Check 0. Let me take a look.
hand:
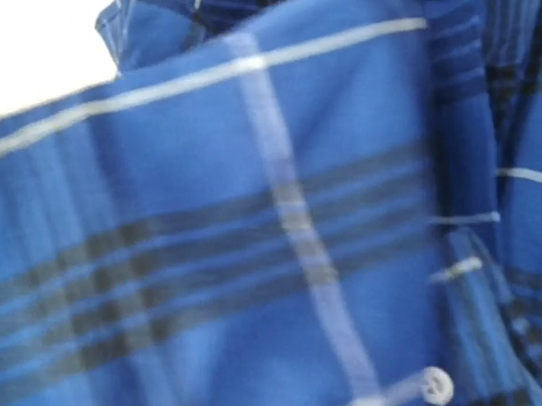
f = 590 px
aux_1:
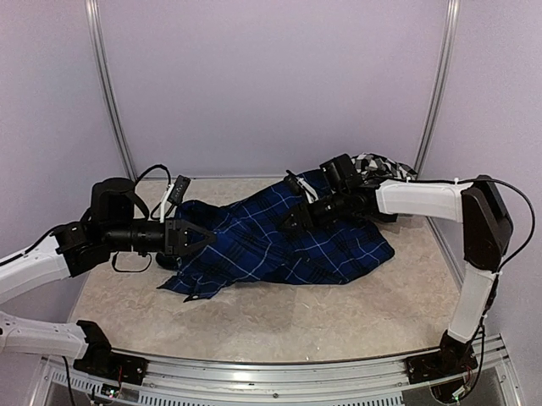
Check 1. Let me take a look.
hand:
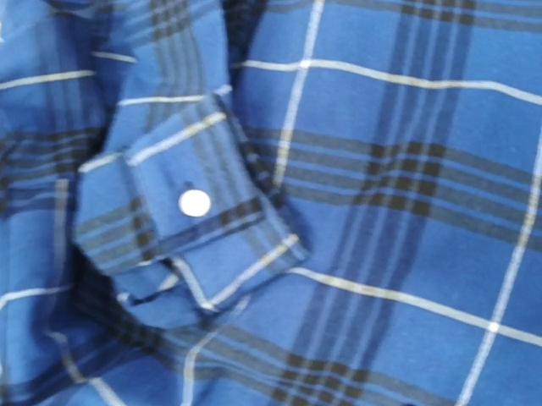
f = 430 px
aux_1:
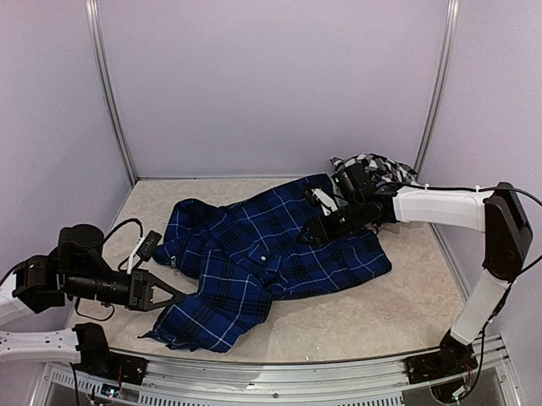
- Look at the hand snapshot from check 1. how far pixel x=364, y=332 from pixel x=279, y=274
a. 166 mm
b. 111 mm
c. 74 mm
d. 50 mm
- d.
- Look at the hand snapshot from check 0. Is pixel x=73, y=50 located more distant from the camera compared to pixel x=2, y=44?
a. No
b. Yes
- a.
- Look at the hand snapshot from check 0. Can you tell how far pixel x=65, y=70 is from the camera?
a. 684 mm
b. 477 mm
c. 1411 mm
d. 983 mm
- b.
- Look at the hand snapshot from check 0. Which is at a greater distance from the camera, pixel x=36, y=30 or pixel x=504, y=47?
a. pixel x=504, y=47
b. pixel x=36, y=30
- b.
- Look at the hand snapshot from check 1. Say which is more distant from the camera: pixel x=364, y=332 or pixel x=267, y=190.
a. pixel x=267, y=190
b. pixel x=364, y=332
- a.
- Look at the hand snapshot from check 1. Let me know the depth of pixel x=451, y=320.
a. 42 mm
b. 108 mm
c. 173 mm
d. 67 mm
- c.
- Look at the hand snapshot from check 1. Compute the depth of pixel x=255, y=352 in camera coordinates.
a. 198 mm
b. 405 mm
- a.
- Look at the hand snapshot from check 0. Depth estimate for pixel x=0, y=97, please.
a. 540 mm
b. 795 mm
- a.
